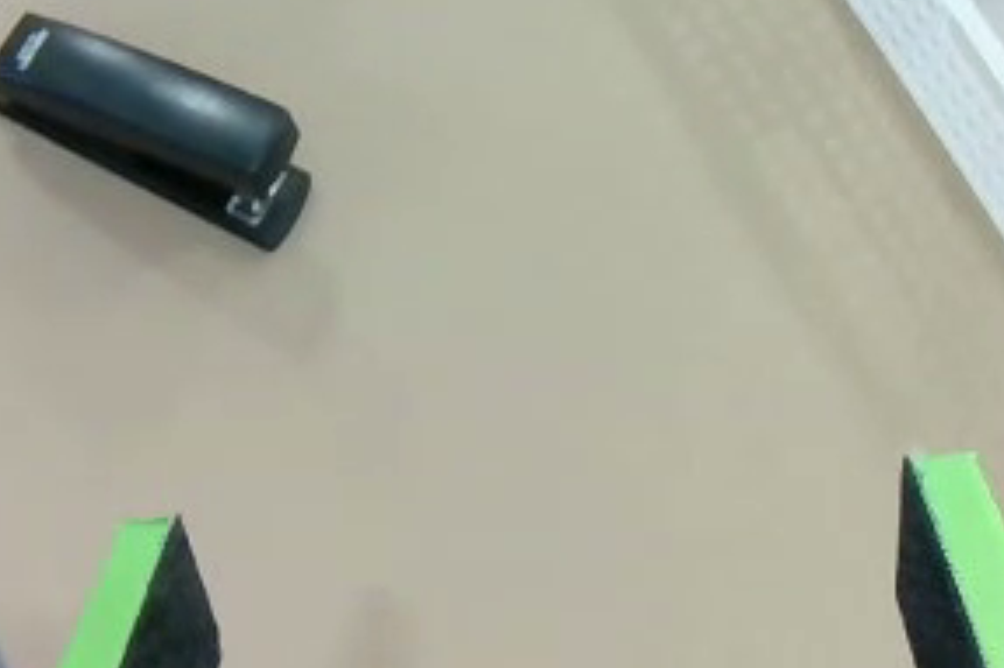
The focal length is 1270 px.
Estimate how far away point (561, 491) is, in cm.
44.3
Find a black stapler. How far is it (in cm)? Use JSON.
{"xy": [155, 127], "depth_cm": 40.7}
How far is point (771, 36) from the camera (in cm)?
52.6
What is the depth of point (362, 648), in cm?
41.1
